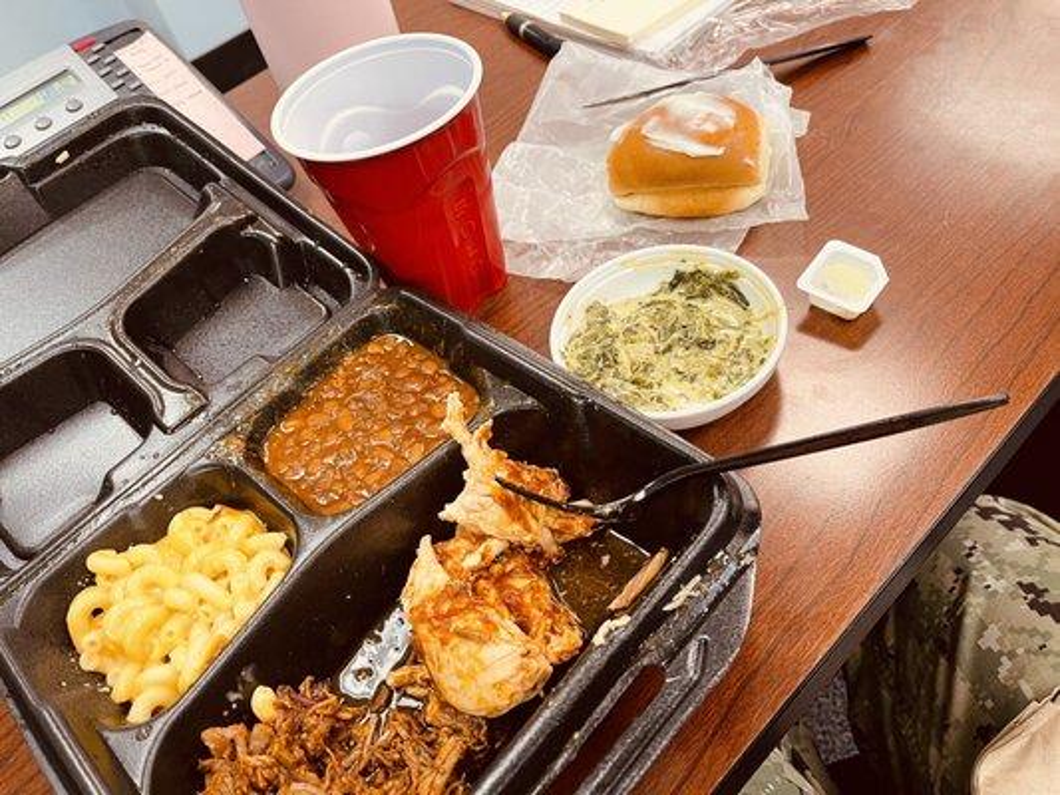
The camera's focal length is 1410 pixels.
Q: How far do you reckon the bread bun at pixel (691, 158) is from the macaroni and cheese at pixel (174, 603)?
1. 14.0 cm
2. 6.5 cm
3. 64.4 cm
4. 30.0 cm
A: 4
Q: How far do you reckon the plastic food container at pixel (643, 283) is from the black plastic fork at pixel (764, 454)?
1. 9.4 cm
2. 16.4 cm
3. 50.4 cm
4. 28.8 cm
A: 2
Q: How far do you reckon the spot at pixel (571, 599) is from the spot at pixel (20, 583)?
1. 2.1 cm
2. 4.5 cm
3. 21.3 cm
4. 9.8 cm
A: 3
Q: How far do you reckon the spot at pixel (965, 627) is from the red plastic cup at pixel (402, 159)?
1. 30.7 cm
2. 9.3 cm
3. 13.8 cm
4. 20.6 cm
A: 1
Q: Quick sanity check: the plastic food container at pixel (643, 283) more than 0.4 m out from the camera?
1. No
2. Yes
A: 2
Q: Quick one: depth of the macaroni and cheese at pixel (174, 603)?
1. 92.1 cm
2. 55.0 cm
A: 2
